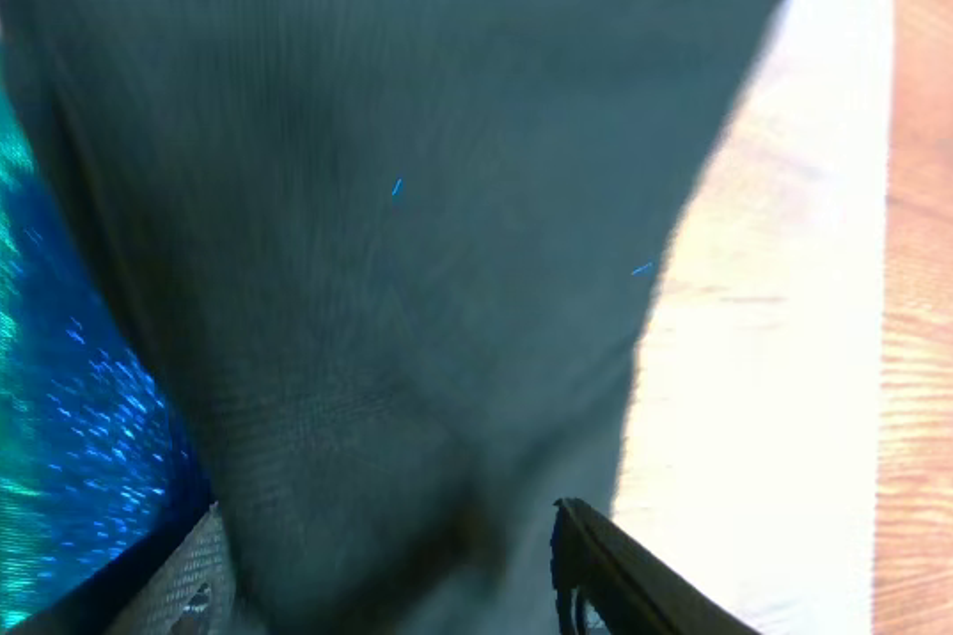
- Splitting the image down the middle, would the left piece hold more or less of the sparkly fabric located at <91, 458> than the right piece?
(A) less
(B) more
- B
- Would a person facing the camera need to reach to their right to get the sparkly fabric located at <91, 458>?
(A) yes
(B) no
- A
